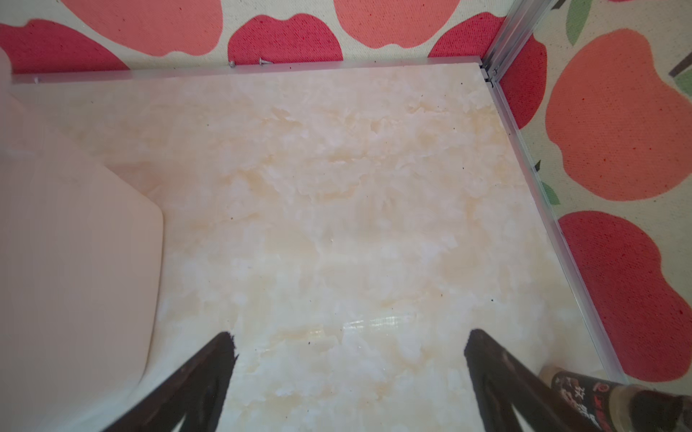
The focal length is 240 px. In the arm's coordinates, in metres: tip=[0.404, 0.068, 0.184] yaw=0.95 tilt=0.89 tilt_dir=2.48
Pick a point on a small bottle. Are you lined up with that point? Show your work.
Small bottle: pixel (621, 408)
Where the gripper would land if lowered vertically: (340, 329)
Gap right in the image ≈ 0.198 m
Gap up in the image ≈ -0.048 m
Image right, in the arm's axes = (cos(yaw), sin(yaw)) = (cos(0.95), sin(0.95)) = (0.582, 0.813)
Image up, in the arm's axes = (-sin(yaw), cos(yaw)) = (-0.813, 0.582)
Move = gap right · image right + gap up · image up = 0.198 · (0.582, 0.813) + (-0.048) · (-0.813, 0.582) = (0.154, 0.133) m
New position = tip + move = (0.404, 0.068) + (0.154, 0.133) = (0.558, 0.201) m
Length of the move = √(0.154² + 0.133²) = 0.203 m
Lined up (within 0.02 m)? 0.203 ≥ 0.02, so no
